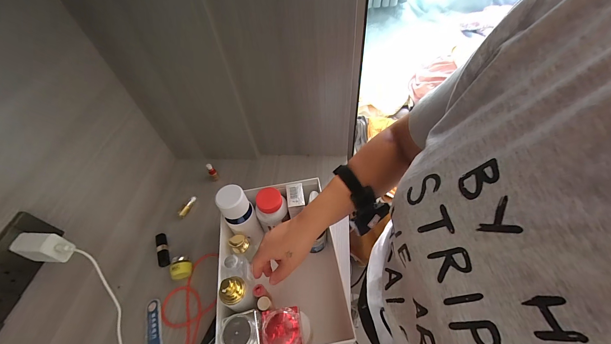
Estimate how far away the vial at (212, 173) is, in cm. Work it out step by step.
Edge pixels: (206, 164), (217, 179)
Actual size ~ 5.1 cm
Apparent size = sqrt((217 - 206)**2 + (179 - 164)**2) = 19 px
Focal length ~ 260 px
Distance from the camera = focal length * actual size / apparent size = 260 * 5.1 / 19 = 69.8 cm
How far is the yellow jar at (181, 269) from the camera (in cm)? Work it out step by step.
Edge pixels: (181, 255), (181, 280)
Actual size ~ 5.2 cm
Apparent size = 280 - 255 = 25 px
Distance from the camera = focal length * actual size / apparent size = 260 * 5.2 / 25 = 54.1 cm
